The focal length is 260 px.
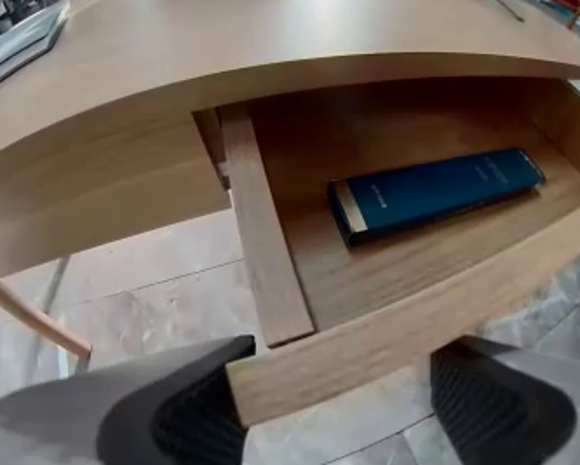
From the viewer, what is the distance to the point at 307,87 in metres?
0.104

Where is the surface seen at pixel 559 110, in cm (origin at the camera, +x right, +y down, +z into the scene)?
(27.9, -12.5, 16.8)

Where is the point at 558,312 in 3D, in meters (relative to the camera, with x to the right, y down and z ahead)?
(0.584, 0.202, 0.396)

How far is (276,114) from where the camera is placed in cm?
19.8

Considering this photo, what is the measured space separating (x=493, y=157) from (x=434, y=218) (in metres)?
0.078

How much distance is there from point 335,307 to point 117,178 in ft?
0.502

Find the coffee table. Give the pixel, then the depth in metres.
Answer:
[300,33], 0.107 metres

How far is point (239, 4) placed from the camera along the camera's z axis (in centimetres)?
13.8

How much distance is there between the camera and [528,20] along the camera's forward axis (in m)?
0.159

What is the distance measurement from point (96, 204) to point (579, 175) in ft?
1.378

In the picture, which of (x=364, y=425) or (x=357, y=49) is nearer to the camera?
(x=357, y=49)

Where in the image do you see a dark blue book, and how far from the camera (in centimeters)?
(438, 194), 14.2 centimeters

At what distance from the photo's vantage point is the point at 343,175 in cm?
16.8

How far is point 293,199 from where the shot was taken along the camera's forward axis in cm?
16.0

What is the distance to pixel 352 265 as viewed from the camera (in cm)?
14.5

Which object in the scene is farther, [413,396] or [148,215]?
[413,396]

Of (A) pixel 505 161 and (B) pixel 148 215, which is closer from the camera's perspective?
(A) pixel 505 161

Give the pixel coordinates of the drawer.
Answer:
[438,277]

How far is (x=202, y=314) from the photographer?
0.490 metres

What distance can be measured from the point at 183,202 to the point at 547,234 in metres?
0.231
